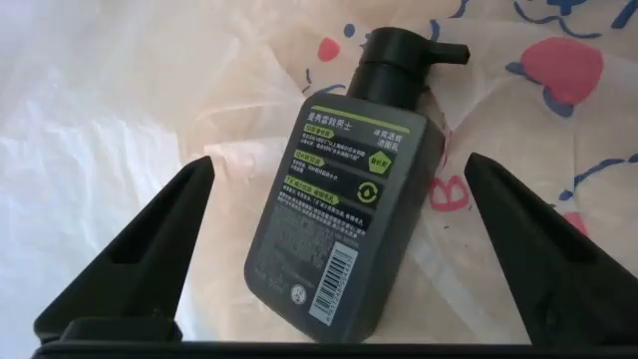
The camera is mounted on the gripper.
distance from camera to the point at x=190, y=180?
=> Around 10.5 centimeters.
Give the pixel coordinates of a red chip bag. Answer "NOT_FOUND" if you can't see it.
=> NOT_FOUND
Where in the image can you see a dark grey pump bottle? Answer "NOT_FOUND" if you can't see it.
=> x=343, y=215
